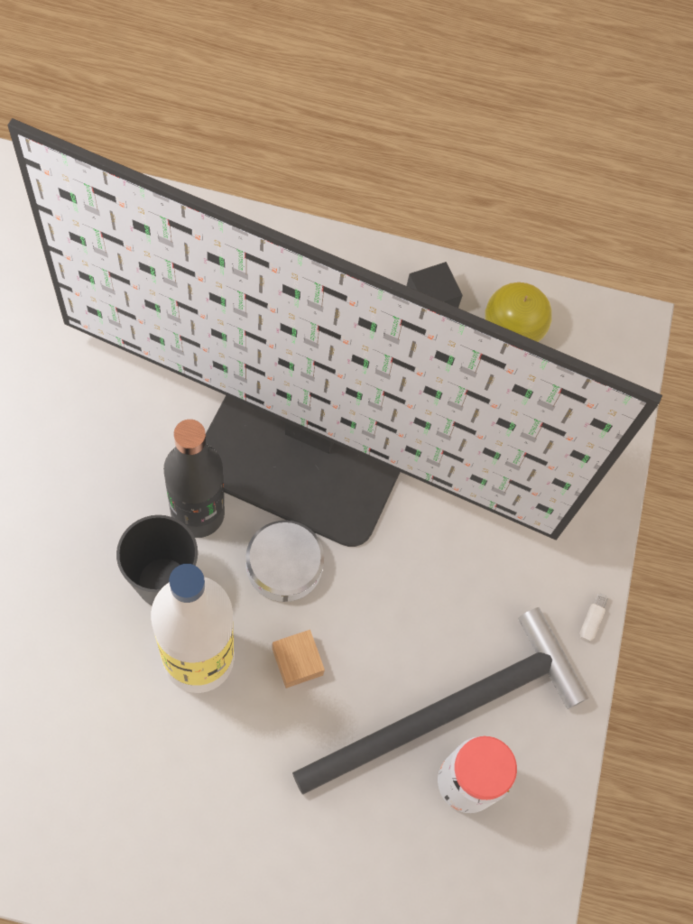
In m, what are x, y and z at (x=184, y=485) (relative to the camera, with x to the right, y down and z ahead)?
(-0.162, 0.023, 1.268)

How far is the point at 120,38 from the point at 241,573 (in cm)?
152.3

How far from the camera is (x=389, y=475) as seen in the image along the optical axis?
1.442 m

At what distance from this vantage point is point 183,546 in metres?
1.339

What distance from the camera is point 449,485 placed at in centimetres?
135.1

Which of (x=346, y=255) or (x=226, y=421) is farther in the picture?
(x=346, y=255)

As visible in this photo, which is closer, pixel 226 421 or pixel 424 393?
pixel 424 393

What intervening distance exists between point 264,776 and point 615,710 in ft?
3.137

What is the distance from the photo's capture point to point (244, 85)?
2.507 m

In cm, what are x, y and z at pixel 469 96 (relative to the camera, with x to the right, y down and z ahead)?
(24.7, -73.3, 253.8)

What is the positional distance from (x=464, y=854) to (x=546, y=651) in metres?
0.228

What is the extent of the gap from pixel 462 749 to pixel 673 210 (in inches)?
61.22

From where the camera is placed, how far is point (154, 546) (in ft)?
4.461

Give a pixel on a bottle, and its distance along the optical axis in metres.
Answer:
(195, 480), 1.262 metres

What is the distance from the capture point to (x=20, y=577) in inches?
54.21

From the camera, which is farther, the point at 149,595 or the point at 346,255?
the point at 346,255

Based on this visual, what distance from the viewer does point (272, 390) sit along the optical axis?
1.327 meters

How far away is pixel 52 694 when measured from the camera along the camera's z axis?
4.377 feet

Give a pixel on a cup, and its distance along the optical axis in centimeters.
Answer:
[154,553], 137.6 centimeters
